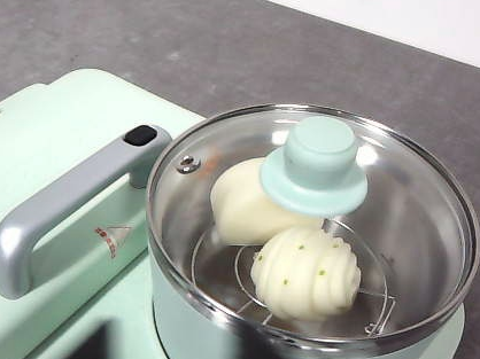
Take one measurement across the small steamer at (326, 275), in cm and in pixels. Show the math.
True span ~ 13.6 cm
Edge pixels: (149, 239), (460, 303)
Span in the image = sqrt((460 - 149)**2 + (303 - 239)**2) = 318 px
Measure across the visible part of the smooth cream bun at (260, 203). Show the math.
True span ~ 4.6 cm
Edge pixels: (247, 161), (271, 236)
Span in the image = sqrt((271 - 247)**2 + (236 - 161)**2) = 79 px
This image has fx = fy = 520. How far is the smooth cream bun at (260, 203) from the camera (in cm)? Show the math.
Depth = focal length * true span / span in the image = 520 * 4.6 / 79 = 30.3 cm
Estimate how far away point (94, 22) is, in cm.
69.7
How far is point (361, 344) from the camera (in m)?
0.205
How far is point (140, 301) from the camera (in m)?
0.319
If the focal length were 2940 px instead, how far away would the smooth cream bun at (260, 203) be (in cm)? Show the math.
Depth = focal length * true span / span in the image = 2940 * 4.6 / 79 = 171.2 cm
